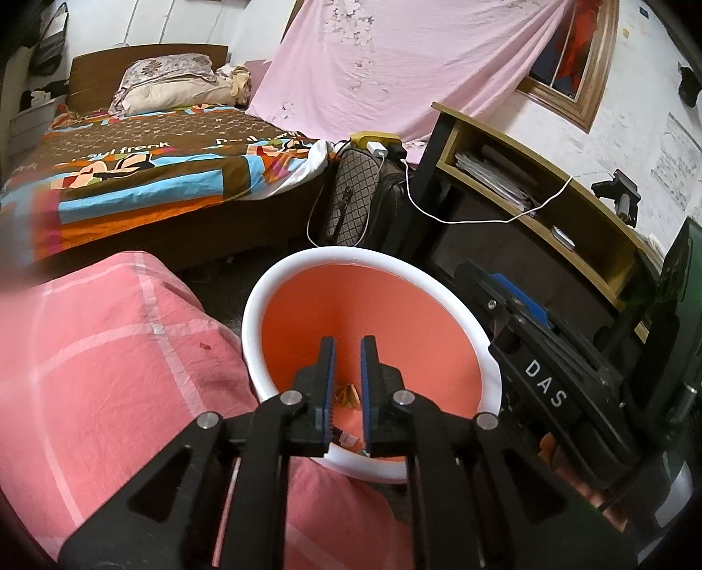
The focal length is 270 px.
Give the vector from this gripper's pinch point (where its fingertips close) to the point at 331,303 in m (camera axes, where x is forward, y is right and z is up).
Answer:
(0.221, -0.019, 0.004)

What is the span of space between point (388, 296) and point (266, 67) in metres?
1.901

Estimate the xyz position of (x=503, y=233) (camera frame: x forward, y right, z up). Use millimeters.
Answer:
(841, 561, 164)

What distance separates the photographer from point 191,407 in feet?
0.368

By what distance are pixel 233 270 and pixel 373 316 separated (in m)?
0.534

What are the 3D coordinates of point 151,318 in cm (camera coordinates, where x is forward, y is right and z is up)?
(13.7, -12.4, -2.4)

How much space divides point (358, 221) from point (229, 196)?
37.6 cm

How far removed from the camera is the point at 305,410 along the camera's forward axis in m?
0.074

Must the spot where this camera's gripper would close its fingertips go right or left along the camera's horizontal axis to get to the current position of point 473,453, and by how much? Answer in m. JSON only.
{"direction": "right", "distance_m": 0.035}

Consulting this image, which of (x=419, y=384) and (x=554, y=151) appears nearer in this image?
(x=419, y=384)

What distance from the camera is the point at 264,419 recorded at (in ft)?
0.217

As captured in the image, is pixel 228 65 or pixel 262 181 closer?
pixel 262 181

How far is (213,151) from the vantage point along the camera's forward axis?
2.316 ft

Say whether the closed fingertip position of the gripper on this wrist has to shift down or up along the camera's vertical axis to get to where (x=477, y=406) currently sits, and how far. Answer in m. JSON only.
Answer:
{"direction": "down", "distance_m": 0.099}

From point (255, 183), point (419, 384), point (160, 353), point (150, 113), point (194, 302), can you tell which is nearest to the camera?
point (160, 353)

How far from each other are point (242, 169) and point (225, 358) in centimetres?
55.4

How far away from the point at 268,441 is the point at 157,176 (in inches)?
24.03

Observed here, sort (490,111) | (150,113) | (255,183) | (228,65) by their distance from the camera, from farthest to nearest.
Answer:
(228,65) > (150,113) > (490,111) > (255,183)

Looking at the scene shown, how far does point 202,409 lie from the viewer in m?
0.115

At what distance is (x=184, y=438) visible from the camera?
0.055 m

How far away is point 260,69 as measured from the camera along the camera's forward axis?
1.421 m

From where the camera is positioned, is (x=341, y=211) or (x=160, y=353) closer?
(x=160, y=353)

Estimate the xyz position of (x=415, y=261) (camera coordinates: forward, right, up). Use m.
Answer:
(1.034, 0.269, 0.073)

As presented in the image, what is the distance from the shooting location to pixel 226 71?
4.723 ft

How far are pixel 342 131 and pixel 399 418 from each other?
1275 millimetres

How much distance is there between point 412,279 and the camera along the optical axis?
352 mm

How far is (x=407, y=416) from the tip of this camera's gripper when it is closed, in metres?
0.063
